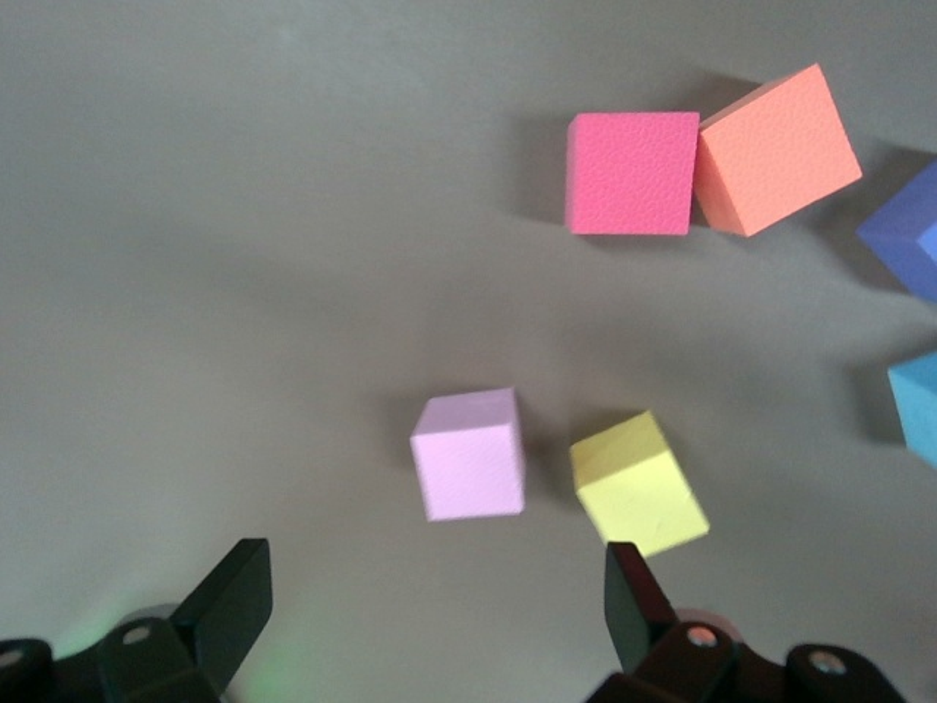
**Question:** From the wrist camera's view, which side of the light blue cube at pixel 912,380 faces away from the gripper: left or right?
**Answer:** right

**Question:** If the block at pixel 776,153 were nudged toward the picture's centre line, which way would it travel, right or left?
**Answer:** left

